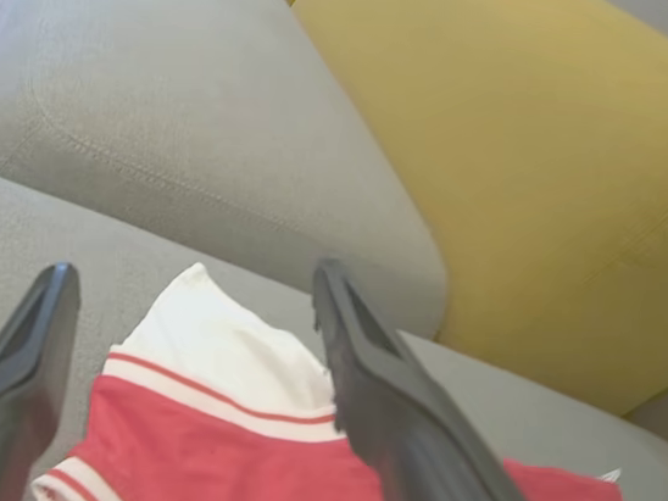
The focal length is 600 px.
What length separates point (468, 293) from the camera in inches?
31.73

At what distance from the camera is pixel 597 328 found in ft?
2.483

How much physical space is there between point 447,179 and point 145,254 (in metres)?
0.599

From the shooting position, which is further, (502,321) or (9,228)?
(502,321)

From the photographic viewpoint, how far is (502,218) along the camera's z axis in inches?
31.65

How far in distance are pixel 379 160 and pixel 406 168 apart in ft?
0.331

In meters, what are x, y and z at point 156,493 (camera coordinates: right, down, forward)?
(-0.071, 0.099, 0.234)

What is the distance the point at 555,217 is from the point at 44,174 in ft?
1.851

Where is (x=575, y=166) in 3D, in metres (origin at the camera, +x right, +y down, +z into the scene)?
(0.269, -0.097, 0.755)

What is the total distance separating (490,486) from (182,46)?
69.9 centimetres

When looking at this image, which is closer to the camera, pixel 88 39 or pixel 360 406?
pixel 360 406

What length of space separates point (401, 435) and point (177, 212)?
0.480 m

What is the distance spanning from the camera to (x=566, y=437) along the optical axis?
54.4 cm

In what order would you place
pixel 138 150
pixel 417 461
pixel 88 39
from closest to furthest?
pixel 417 461 → pixel 138 150 → pixel 88 39

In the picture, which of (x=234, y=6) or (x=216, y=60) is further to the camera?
(x=234, y=6)

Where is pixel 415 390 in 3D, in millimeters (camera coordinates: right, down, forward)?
(10, 18, 82)

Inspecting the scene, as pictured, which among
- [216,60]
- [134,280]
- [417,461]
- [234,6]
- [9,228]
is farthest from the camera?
[234,6]

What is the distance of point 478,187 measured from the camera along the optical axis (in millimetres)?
849

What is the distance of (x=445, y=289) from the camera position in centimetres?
77.2

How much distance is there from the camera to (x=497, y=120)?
86.5cm

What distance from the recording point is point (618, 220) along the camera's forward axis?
0.704 metres

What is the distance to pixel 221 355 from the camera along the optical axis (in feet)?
1.051

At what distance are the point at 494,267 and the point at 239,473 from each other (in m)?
0.574
